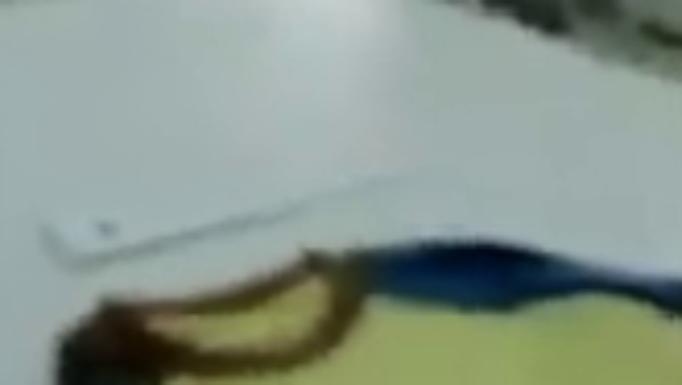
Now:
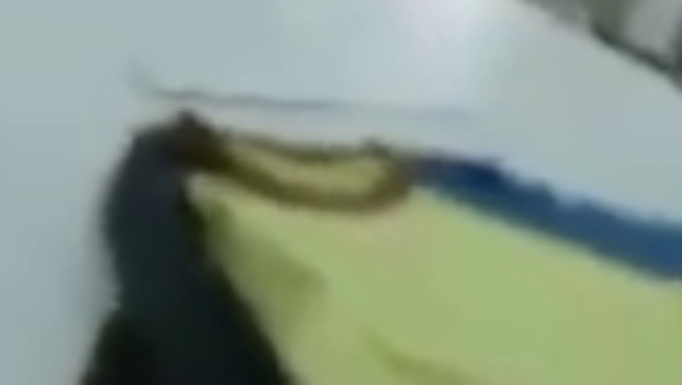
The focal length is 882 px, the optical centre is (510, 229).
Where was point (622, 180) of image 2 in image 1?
[571, 205]
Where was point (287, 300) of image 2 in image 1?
out of view
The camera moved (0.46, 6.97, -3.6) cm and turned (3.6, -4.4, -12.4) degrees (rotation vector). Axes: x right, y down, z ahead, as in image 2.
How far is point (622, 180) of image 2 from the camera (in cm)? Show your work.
Match in image 1: (571, 205)
Lens distortion: small
Without the rotation = (571, 205) rotated by (-3.6, 4.4, 12.4) degrees = (637, 281)
Shift in y = 281 - 180 = 101 px
Pixels from centre = 281 - 229 = 52 px
Depth = (focal length · move down - pixels from centre · move ahead) / shift = (882 · 6.97 - 52 · (-3.6)) / 101 = (6147.54 - (-187.2)) / 101 = 6334.74 / 101 = 62.7 cm
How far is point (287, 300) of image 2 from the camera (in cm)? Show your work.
Match in image 1: out of view, so can't triangulate
Estimated depth ≈ 28.3 cm
